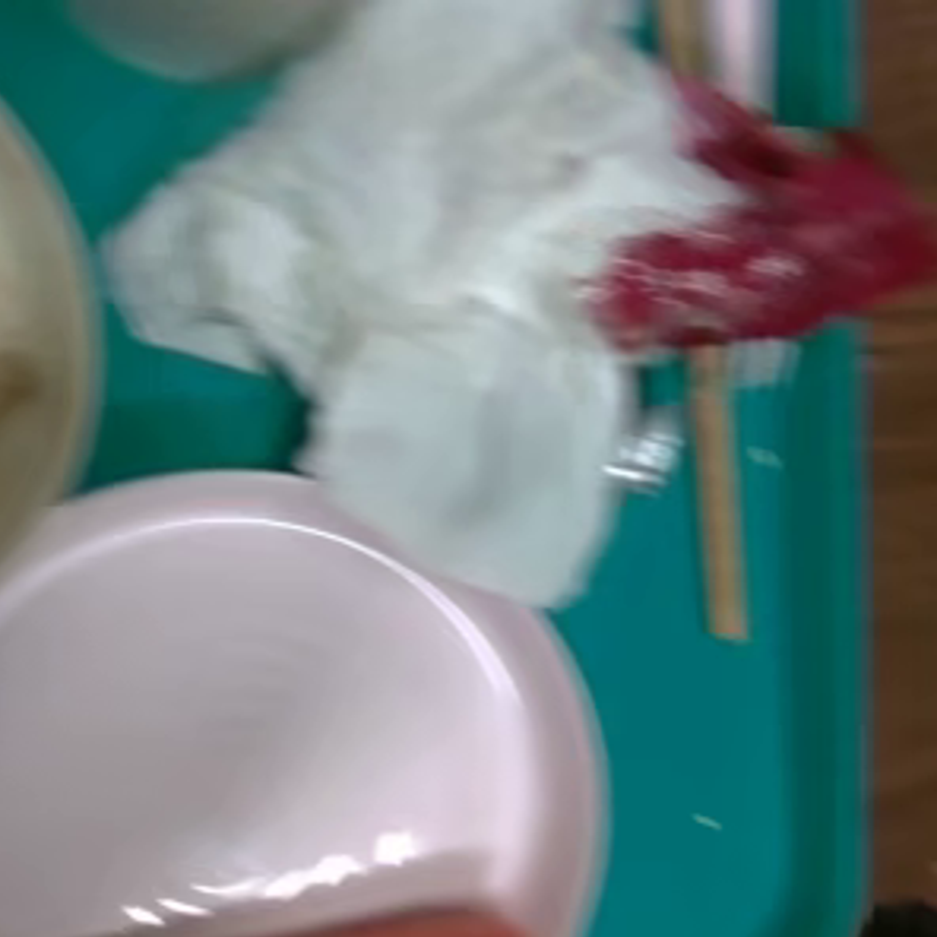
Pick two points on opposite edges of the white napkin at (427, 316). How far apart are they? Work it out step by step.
Real size ≈ 10.2 cm
Endpoints: (304, 462), (644, 61)
Size in pixels = √((644 − 304)² + (462 − 61)²) = 526 px
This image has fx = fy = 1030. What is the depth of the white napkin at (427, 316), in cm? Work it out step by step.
Depth = focal length × real size / size in pixels = 1030 × 10.2 / 526 = 20.0 cm
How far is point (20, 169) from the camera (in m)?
0.18
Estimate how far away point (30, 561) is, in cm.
22.4
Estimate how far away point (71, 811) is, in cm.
24.7
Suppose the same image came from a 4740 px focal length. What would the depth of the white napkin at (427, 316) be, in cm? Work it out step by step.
Depth = focal length × real size / size in pixels = 4740 × 10.2 / 526 = 91.9 cm
